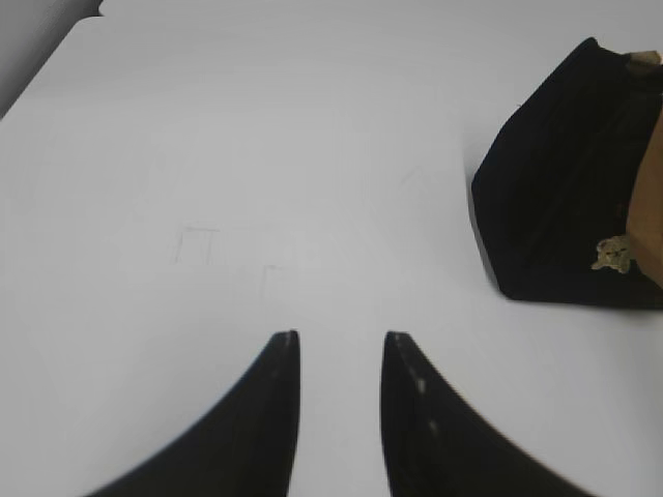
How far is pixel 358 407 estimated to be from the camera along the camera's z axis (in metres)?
0.302

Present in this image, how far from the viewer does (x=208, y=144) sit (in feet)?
1.465

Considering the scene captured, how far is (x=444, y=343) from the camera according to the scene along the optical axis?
0.337m

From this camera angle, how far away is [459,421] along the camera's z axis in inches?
3.16

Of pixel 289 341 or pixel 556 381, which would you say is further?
pixel 556 381

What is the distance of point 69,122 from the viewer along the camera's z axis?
0.451 m

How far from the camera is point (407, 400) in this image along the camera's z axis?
0.088 metres

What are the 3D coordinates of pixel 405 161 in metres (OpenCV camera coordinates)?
(0.064, -0.066, 0.459)

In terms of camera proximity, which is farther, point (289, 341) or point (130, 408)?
point (130, 408)

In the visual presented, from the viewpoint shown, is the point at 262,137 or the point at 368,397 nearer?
the point at 368,397

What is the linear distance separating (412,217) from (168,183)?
0.200 m

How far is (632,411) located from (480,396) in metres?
0.095

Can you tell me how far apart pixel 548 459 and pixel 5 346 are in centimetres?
32.6

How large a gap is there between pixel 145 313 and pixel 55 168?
0.546 feet

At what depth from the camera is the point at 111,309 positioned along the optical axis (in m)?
0.333

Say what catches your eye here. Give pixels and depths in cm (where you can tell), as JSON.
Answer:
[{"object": "bag", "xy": [565, 207], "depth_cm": 31.7}, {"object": "table", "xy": [90, 24]}]

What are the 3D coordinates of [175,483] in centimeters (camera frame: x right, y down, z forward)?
(-2.0, 3.1, 6.3)

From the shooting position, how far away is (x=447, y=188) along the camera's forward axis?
440mm
